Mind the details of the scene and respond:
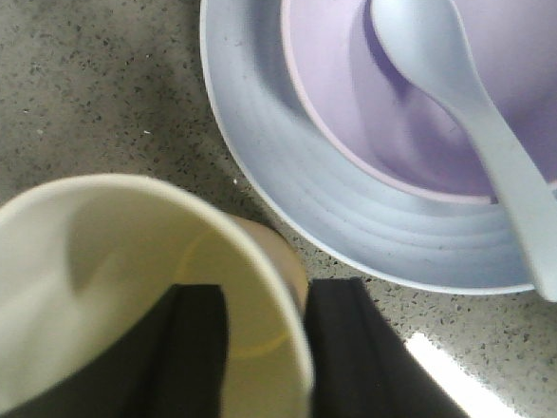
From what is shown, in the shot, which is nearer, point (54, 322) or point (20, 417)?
point (20, 417)

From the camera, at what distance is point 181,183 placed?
0.238 metres

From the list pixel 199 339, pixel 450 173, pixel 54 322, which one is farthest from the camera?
pixel 450 173

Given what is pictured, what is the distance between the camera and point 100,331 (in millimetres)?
148

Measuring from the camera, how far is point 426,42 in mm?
203

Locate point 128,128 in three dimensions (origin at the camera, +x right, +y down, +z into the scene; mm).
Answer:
(-77, -41, 240)

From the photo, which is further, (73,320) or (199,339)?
(73,320)

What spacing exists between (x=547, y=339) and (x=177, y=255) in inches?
7.14

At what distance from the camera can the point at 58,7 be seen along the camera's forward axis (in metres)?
0.242

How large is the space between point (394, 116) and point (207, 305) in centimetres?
14.8

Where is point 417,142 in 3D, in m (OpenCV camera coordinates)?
(0.061, -0.029, 0.208)

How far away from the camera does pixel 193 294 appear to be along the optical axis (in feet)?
0.329

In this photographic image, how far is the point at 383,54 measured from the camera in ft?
0.702

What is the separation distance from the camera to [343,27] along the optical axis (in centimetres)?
21.2

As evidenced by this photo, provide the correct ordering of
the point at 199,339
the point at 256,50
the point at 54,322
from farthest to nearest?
the point at 256,50 → the point at 54,322 → the point at 199,339

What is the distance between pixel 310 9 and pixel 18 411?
178mm

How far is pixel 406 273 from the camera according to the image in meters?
0.206

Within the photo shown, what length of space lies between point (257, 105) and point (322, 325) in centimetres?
14.4

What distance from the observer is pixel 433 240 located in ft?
0.721

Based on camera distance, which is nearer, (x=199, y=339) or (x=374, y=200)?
(x=199, y=339)

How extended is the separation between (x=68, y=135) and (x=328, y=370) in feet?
0.686

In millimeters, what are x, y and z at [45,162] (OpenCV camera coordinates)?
(-122, -24, 243)

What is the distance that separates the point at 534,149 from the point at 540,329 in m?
0.095
